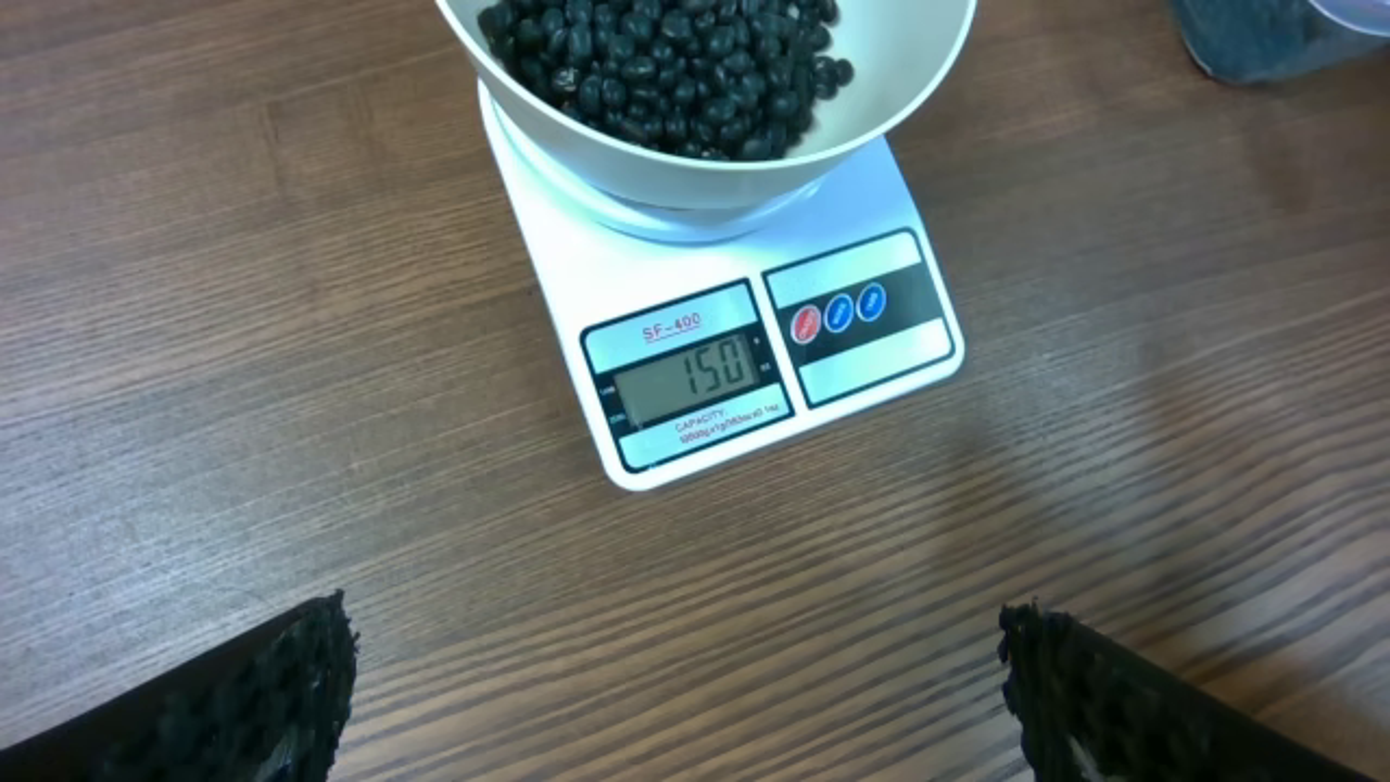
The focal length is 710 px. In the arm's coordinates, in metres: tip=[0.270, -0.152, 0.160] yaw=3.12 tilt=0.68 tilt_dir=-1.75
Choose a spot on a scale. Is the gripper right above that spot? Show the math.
Scale: pixel (872, 326)
Where the gripper would land: (631, 580)
Offset right in the picture: about 0.089 m
Offset up in the picture: about 0.098 m
Picture right, in the arm's axes = (cos(yaw), sin(yaw)) = (cos(3.12), sin(3.12)) = (-1.000, 0.022)
Picture up, in the arm's axes = (-sin(yaw), cos(yaw)) = (-0.022, -1.000)
Move = offset right * picture right + offset up * picture up = 0.089 * (-1.000, 0.022) + 0.098 * (-0.022, -1.000) = (-0.091, -0.096) m
New position = tip + move = (0.270, -0.152) + (-0.091, -0.096) = (0.179, -0.248) m
Length of the move = sqrt((-0.091)^2 + (-0.096)^2) = 0.132 m
Lined up (within 0.02 m)? 0.132 >= 0.02, so no
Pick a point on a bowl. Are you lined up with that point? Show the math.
Bowl: pixel (913, 87)
Where the gripper would land: (631, 580)
Offset right in the picture: about 0.074 m
Offset up in the picture: about 0.147 m
Picture right, in the arm's axes = (cos(yaw), sin(yaw)) = (cos(3.12), sin(3.12)) = (-1.000, 0.022)
Picture up, in the arm's axes = (-sin(yaw), cos(yaw)) = (-0.022, -1.000)
Move = offset right * picture right + offset up * picture up = 0.074 * (-1.000, 0.022) + 0.147 * (-0.022, -1.000) = (-0.077, -0.145) m
New position = tip + move = (0.270, -0.152) + (-0.077, -0.145) = (0.193, -0.297) m
Length of the move = sqrt((-0.077)^2 + (-0.145)^2) = 0.164 m
Lined up (within 0.02 m)? 0.164 >= 0.02, so no
